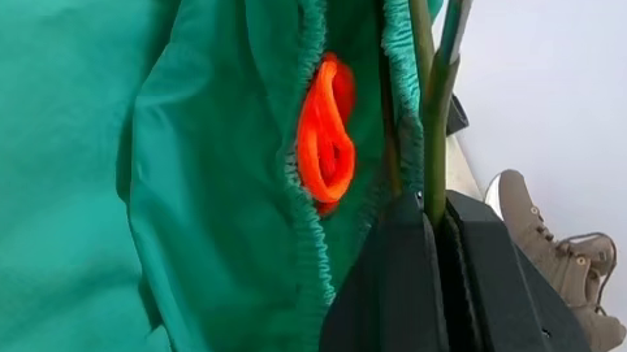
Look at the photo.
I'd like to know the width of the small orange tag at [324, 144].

1.3 cm

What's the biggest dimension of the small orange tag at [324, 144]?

4.4 cm

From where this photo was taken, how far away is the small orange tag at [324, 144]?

13.6 cm

